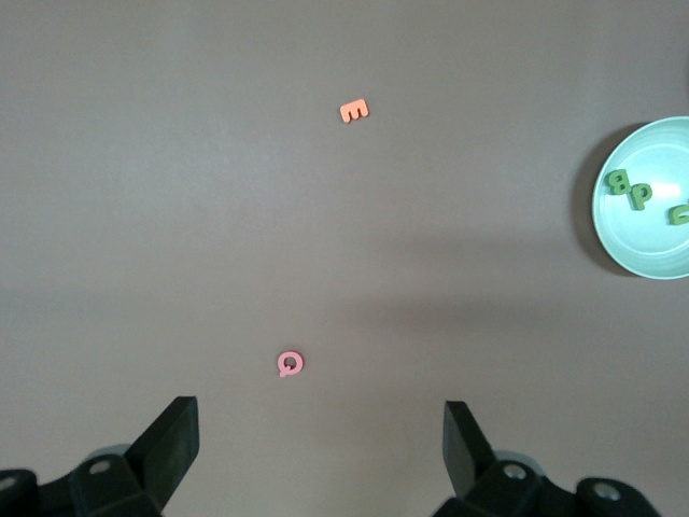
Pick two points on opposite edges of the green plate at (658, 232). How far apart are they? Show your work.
Actual span: about 18.1 cm
Edges: (640, 128), (640, 276)
Apparent span = 276 - 128 = 148 px
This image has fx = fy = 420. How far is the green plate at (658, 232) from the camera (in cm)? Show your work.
Distance from the camera = focal length * actual span / apparent span = 420 * 18.1 / 148 = 51.4 cm
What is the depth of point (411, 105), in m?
0.51
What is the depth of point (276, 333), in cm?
55.2
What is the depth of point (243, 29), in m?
0.50
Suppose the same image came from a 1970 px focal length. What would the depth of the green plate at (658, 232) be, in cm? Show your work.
Distance from the camera = focal length * actual span / apparent span = 1970 * 18.1 / 148 = 240.9 cm
